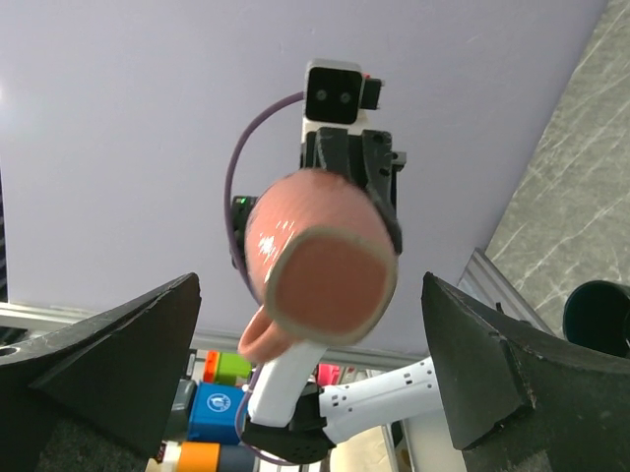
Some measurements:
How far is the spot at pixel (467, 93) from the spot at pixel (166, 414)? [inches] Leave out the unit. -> 25.5
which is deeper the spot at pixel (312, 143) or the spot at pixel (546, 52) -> spot at pixel (546, 52)
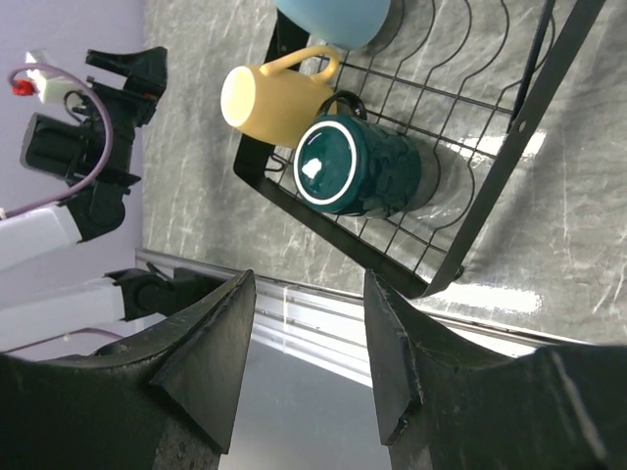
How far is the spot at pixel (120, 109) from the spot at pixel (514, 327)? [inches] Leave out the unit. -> 21.5
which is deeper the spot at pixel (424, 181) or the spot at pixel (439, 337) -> spot at pixel (424, 181)
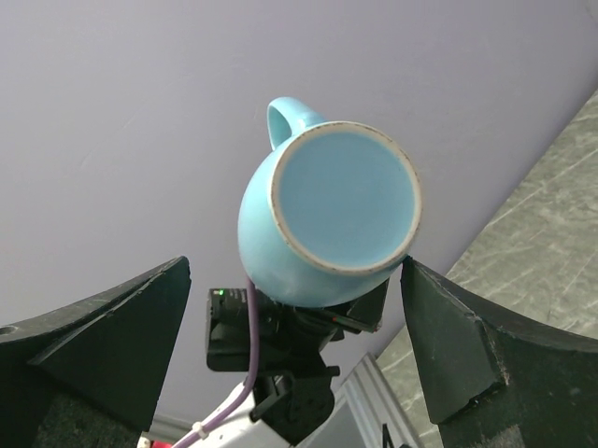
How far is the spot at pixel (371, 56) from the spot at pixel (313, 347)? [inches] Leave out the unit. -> 17.0
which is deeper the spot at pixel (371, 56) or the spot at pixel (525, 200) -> spot at pixel (525, 200)
